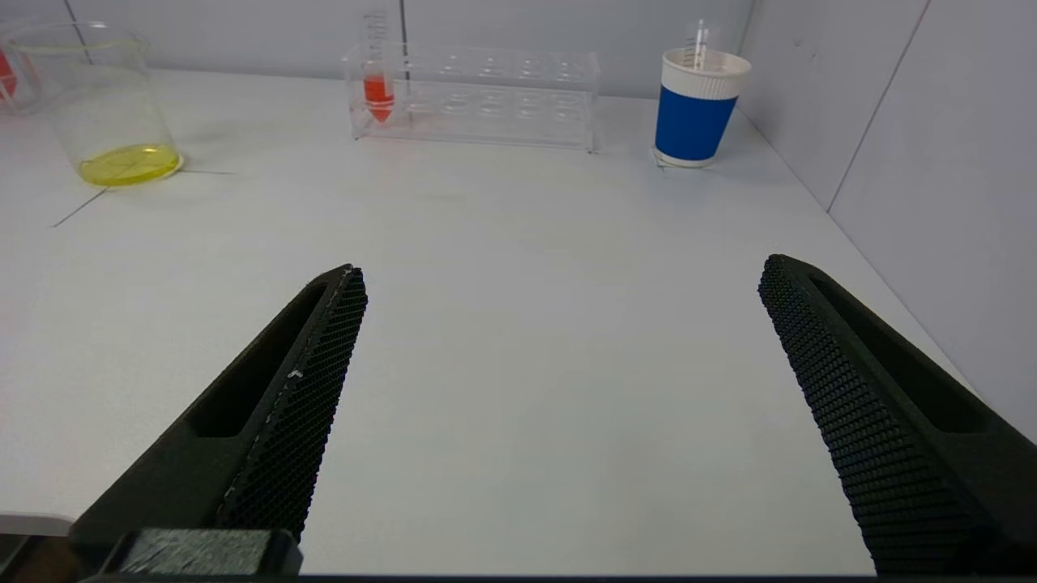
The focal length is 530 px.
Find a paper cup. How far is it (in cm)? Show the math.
Location: (700, 90)
Edges: (696, 167), (707, 52)
Apparent size = sqrt((707 - 696)^2 + (167 - 52)^2) = 116 px
Actual size ≈ 10.8 cm
Distance from the camera = focal length * actual size / apparent size = 530 * 10.8 / 116 = 49.3 cm
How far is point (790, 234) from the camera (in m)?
0.418
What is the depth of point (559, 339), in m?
0.309
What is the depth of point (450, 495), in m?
0.229
